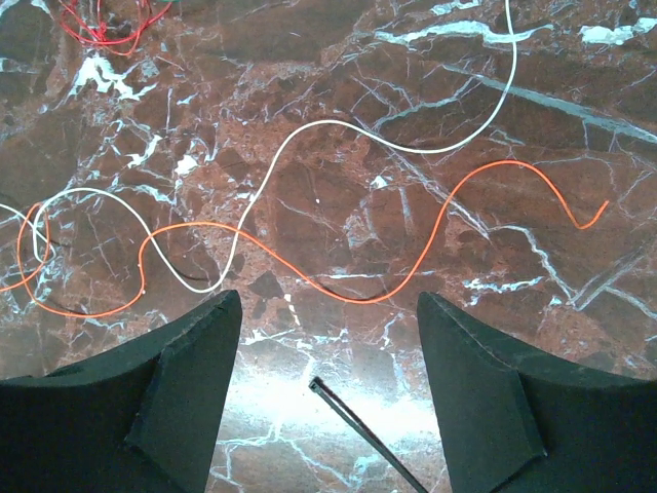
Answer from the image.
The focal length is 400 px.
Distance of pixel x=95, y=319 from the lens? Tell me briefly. I'd say 38 centimetres.
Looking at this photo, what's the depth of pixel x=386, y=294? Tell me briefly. About 32 centimetres.
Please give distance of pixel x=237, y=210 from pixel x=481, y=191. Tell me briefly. About 20 centimetres, straight-line.
